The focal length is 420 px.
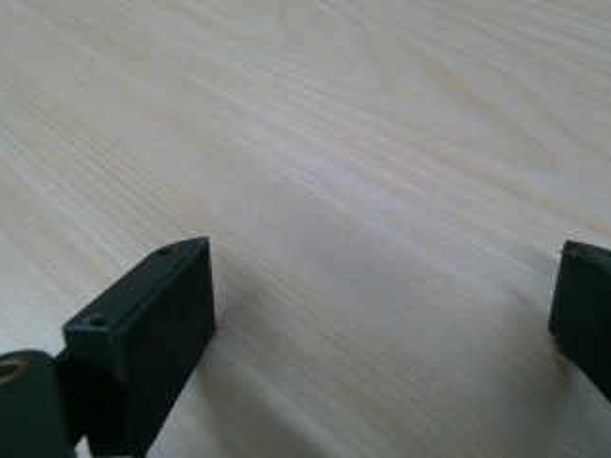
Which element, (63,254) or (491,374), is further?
(63,254)

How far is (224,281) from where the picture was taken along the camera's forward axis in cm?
10.8

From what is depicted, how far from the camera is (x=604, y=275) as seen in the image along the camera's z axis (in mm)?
68

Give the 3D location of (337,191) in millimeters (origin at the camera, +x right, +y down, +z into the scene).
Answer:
(9, -11, 119)

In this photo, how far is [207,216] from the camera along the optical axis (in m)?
0.118

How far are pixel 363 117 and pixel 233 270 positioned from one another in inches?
2.50

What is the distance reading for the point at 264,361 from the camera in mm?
98

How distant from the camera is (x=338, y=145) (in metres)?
0.127

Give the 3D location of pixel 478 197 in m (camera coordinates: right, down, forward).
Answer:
(0.049, -0.009, 0.114)

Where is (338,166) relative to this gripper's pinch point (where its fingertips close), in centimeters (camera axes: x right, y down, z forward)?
(-0.8, -2.5, 1.2)

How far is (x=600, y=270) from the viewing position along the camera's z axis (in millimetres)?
69

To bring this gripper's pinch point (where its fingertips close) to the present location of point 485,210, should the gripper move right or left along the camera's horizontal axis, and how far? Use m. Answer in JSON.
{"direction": "right", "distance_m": 0.032}

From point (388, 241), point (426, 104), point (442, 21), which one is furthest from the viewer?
point (442, 21)

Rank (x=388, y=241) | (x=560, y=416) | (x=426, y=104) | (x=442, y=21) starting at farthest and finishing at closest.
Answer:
(x=442, y=21) → (x=426, y=104) → (x=388, y=241) → (x=560, y=416)

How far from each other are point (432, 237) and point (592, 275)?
43 millimetres

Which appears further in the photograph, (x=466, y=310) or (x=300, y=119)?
(x=300, y=119)

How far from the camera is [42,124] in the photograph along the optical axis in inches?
5.53

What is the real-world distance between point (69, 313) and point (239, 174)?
2.22 inches

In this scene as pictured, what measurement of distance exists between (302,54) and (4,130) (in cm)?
10.0

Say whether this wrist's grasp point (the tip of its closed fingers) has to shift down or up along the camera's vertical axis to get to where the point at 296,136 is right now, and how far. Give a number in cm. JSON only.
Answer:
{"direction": "up", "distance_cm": 3.5}

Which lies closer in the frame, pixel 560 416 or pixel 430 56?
pixel 560 416

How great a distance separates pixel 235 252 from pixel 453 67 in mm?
98

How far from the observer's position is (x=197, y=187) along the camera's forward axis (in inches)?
4.86

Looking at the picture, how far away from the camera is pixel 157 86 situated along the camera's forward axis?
146mm

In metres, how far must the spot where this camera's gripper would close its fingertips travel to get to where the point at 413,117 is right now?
0.049

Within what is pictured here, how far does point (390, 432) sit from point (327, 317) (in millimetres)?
29

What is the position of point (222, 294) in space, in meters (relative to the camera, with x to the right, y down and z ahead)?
(-0.021, 0.017, 0.106)
